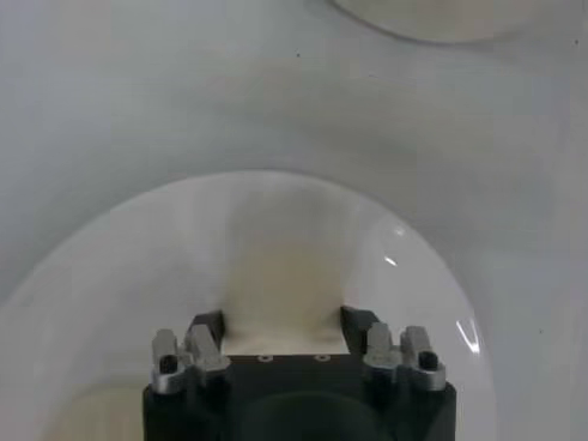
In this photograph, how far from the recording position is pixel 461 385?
260 millimetres

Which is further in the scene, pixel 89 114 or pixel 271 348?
pixel 271 348

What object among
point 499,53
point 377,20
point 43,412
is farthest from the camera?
point 499,53

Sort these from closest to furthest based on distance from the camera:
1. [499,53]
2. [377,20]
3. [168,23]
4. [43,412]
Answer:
[43,412] < [168,23] < [377,20] < [499,53]

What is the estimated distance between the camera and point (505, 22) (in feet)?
0.94

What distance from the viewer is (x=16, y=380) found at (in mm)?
191

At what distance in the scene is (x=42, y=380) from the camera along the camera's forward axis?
197 millimetres

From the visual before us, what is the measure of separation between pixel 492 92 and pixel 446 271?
0.14 metres

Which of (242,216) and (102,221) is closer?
(102,221)

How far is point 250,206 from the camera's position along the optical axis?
0.23 metres

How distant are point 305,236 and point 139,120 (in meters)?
0.12

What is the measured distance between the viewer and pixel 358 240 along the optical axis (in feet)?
0.80

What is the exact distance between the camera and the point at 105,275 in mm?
206

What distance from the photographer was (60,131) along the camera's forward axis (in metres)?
0.21

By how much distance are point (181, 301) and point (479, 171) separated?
0.22 metres

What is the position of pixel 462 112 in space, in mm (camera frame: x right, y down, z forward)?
(116, -75, 282)

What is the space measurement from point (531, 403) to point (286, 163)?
0.25 m

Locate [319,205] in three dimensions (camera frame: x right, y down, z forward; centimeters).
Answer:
(1.4, -0.9, 23.3)

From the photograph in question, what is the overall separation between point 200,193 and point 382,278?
0.400 feet

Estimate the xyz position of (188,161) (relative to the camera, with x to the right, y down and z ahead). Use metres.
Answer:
(-0.062, -0.034, 0.228)

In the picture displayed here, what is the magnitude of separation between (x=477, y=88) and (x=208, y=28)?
0.613 feet

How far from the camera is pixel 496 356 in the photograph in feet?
0.95
